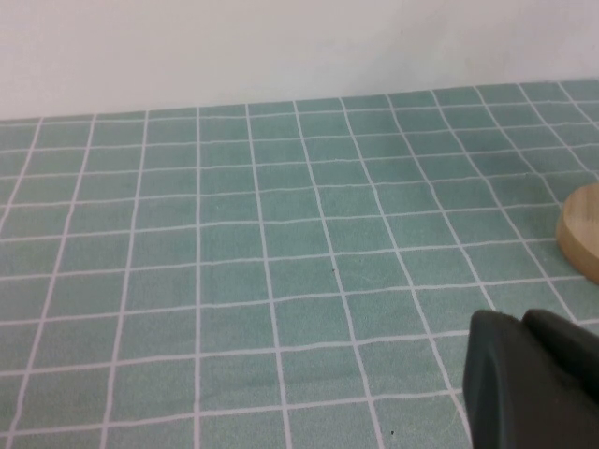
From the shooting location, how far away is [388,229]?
17.96 inches

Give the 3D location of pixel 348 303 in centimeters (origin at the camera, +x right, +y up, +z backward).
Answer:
(3.3, -5.1, -39.6)

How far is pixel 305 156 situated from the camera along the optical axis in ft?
1.756

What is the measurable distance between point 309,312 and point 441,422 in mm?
111

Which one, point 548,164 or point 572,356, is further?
point 548,164

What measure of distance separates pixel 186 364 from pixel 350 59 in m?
0.363

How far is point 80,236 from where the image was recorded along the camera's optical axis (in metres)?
0.452

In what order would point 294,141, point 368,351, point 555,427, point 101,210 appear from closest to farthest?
1. point 555,427
2. point 368,351
3. point 101,210
4. point 294,141

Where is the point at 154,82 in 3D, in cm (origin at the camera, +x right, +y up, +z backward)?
(-14.7, 14.8, -57.2)

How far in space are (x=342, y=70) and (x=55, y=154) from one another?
0.293 m

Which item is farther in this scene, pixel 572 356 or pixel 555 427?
pixel 572 356

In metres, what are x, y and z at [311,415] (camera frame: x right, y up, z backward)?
(0.006, -0.109, -0.334)

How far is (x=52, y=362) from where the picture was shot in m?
0.362

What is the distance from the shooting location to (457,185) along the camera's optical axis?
499 millimetres

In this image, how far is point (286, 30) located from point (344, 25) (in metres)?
0.057

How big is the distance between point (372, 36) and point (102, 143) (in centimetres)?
28.4

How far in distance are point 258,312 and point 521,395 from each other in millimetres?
318

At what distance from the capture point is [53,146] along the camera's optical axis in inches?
21.66

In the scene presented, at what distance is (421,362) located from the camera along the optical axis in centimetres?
36.0

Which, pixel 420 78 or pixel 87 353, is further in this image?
pixel 420 78

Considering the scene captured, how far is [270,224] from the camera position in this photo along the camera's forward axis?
1.511 ft

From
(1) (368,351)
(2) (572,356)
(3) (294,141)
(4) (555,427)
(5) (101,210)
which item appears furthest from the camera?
(3) (294,141)

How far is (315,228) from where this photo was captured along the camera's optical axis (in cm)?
45.7
